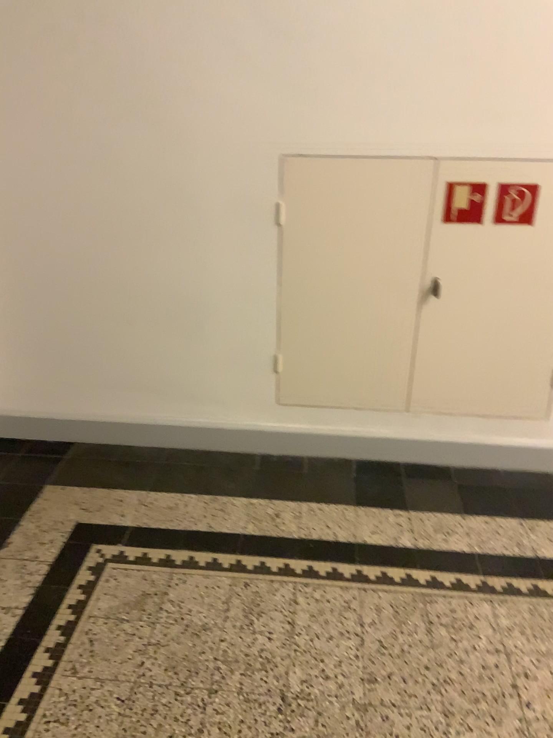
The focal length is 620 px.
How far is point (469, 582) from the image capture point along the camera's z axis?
1992mm

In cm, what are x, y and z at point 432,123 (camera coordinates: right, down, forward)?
(53, -80, 207)

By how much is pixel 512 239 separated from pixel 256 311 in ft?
3.20

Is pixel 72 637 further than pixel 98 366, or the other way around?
pixel 98 366

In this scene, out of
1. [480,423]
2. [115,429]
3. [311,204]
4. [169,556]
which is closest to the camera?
[169,556]

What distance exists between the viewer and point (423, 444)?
8.32ft

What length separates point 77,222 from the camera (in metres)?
2.38

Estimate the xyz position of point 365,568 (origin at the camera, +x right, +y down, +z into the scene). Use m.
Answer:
(0.30, 0.69, 2.04)

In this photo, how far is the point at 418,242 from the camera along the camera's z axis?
7.32 ft

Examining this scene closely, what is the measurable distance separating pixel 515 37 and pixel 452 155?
0.39 m

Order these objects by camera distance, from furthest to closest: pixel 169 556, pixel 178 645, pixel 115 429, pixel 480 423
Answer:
pixel 115 429
pixel 480 423
pixel 169 556
pixel 178 645

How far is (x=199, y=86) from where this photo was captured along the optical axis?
212 centimetres

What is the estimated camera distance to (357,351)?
2.43m

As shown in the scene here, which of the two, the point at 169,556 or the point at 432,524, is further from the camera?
the point at 432,524

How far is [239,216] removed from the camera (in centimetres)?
229

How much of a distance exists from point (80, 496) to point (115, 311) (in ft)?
2.43

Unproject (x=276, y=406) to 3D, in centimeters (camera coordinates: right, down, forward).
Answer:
(0, 19, 258)

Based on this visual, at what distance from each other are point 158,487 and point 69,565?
0.49 metres

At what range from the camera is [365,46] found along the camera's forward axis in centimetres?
201

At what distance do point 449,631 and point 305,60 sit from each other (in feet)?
6.08

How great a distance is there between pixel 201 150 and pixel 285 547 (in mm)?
1433

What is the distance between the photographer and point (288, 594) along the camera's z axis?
6.32 feet

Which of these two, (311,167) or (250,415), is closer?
(311,167)
